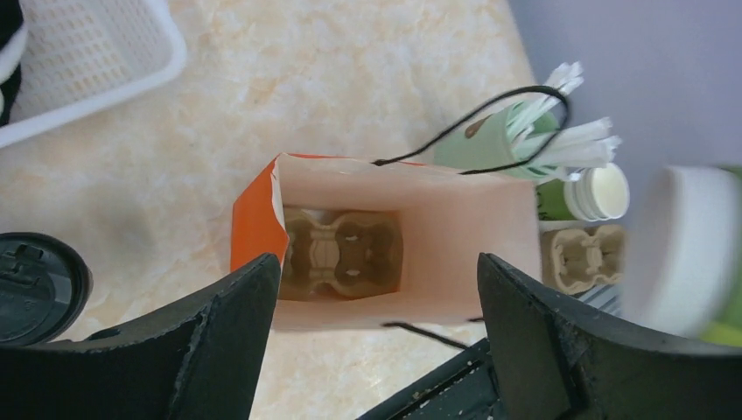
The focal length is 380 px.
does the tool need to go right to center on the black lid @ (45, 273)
Nope
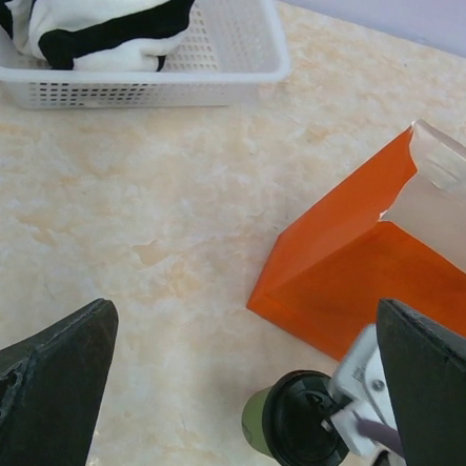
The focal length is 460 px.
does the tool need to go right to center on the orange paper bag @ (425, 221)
Yep
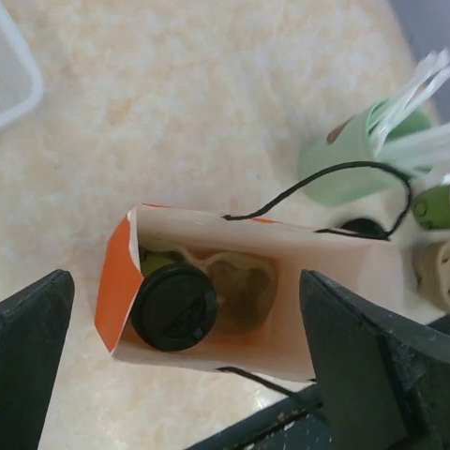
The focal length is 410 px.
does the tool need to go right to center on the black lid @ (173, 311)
Nope
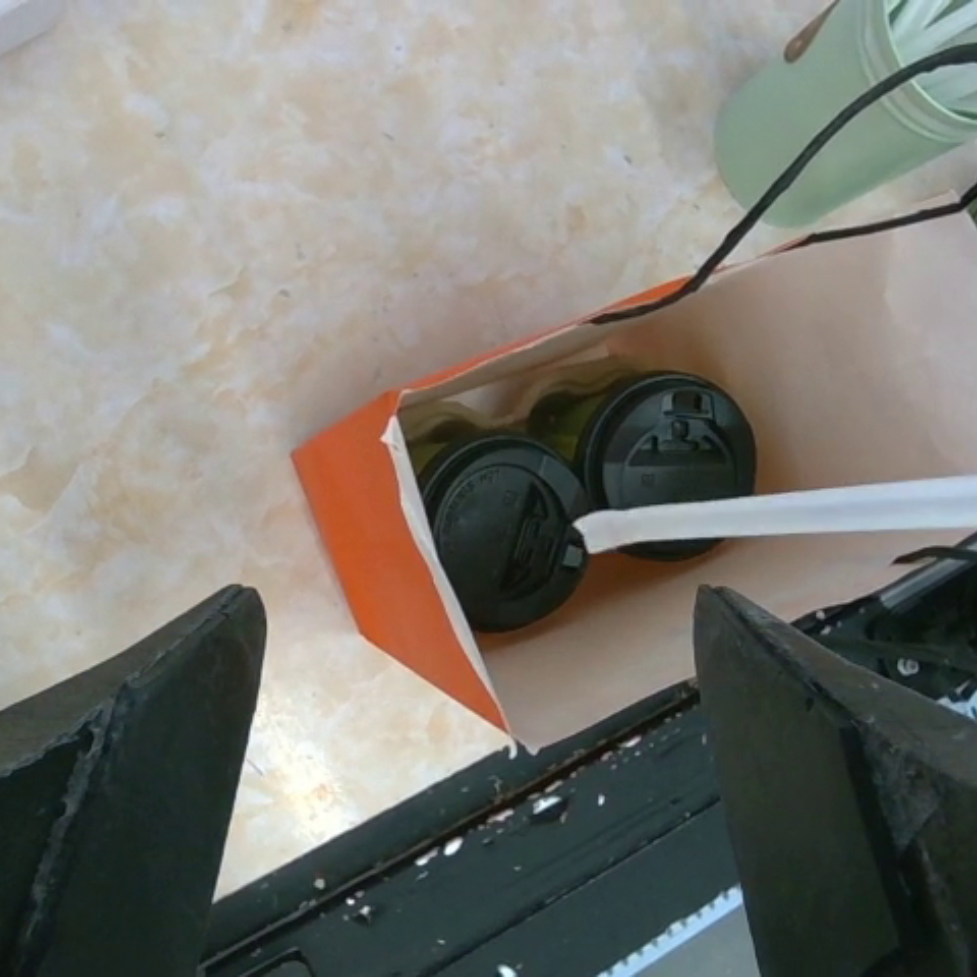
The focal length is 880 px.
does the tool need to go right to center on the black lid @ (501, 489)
Yep
